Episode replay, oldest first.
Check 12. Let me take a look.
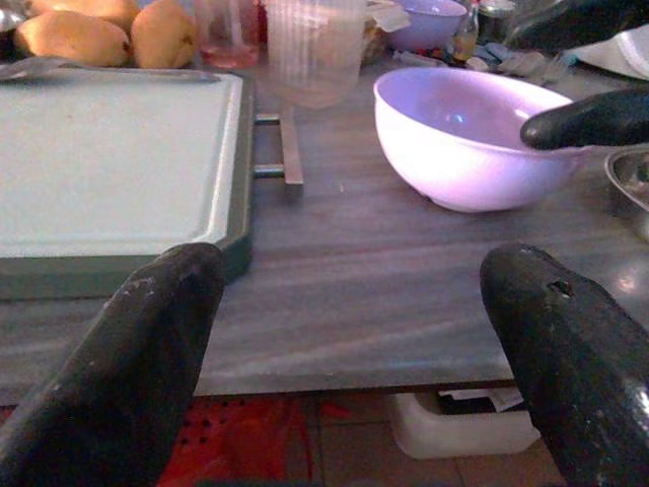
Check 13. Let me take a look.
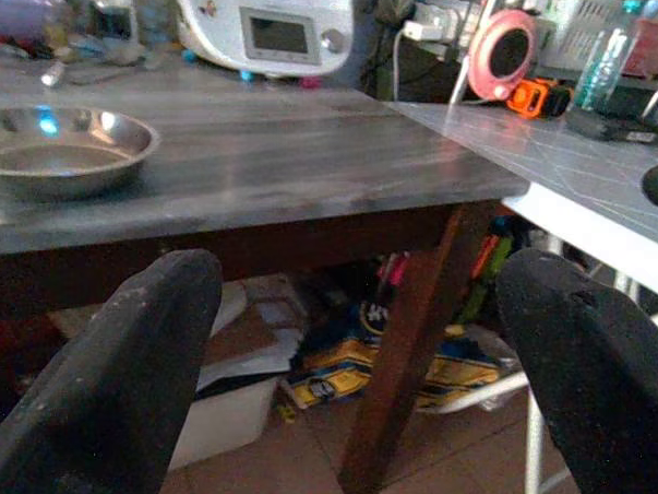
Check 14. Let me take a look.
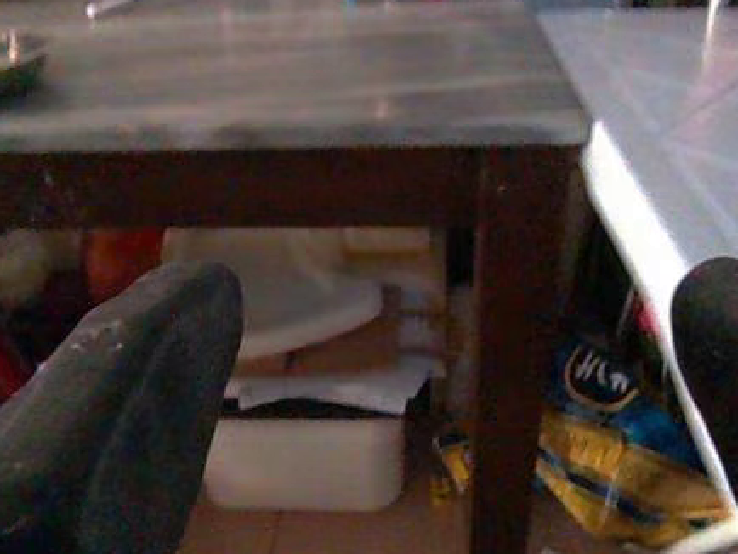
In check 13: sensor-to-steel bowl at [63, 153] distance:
33 cm
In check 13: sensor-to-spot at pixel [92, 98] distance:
48 cm
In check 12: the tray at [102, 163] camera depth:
24 cm
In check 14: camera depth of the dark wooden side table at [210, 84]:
51 cm
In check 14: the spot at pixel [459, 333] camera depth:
94 cm
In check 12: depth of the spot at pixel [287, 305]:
19 cm
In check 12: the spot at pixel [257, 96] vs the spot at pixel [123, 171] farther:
the spot at pixel [257, 96]
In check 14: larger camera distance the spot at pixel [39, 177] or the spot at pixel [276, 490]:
the spot at pixel [276, 490]
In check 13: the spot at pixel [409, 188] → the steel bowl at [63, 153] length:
29 cm
